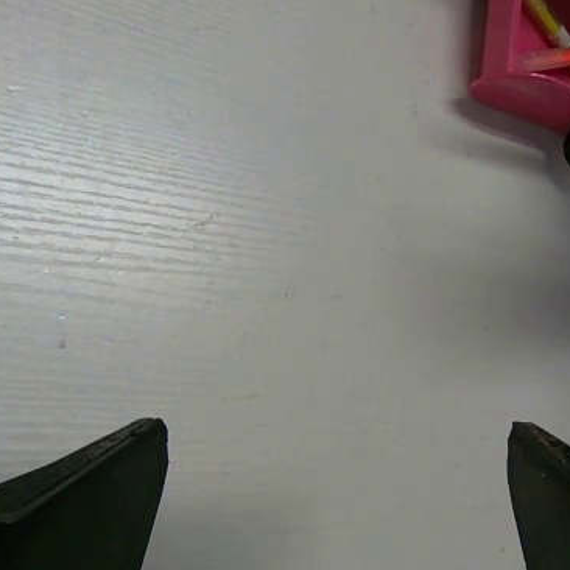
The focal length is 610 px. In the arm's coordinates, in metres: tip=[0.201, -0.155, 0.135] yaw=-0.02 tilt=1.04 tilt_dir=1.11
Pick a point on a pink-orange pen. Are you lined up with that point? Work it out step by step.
Pink-orange pen: at (548, 59)
Going straight down, the gripper lands at: (168, 410)
Offset right in the picture ≈ 0.195 m
Offset up in the picture ≈ 0.186 m
Picture right, in the arm's axes = (cos(yaw), sin(yaw)) = (cos(-0.02), sin(-0.02)) = (1.000, -0.020)
Picture up, in the arm's axes = (-sin(yaw), cos(yaw)) = (0.020, 1.000)
Move = offset right * picture right + offset up * picture up = 0.195 * (1.000, -0.020) + 0.186 * (0.020, 1.000) = (0.199, 0.182) m
Goal = tip + move = (0.201, -0.155) + (0.199, 0.182) = (0.400, 0.027) m
Length of the move = sqrt(0.199^2 + 0.182^2) = 0.270 m
Lined up (within 0.02 m)? 0.270 >= 0.02, so no
